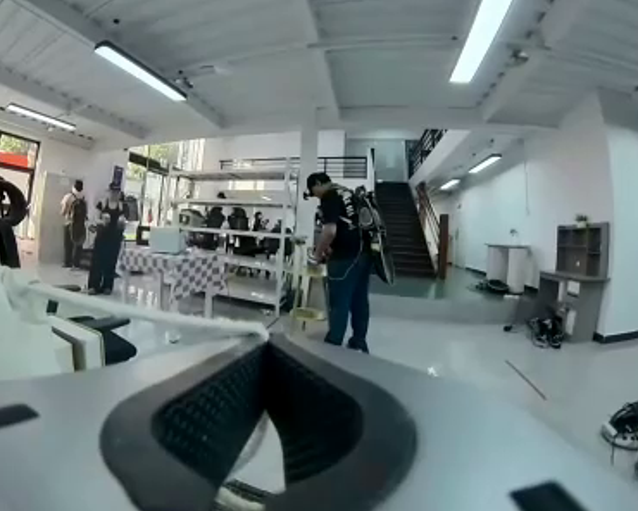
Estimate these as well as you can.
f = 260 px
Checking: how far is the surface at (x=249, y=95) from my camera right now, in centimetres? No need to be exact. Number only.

294

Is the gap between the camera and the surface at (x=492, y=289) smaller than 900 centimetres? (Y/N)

Y

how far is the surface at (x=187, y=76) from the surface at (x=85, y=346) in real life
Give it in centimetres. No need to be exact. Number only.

317

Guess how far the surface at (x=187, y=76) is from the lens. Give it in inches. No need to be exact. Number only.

90

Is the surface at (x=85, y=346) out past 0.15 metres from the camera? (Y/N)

Y

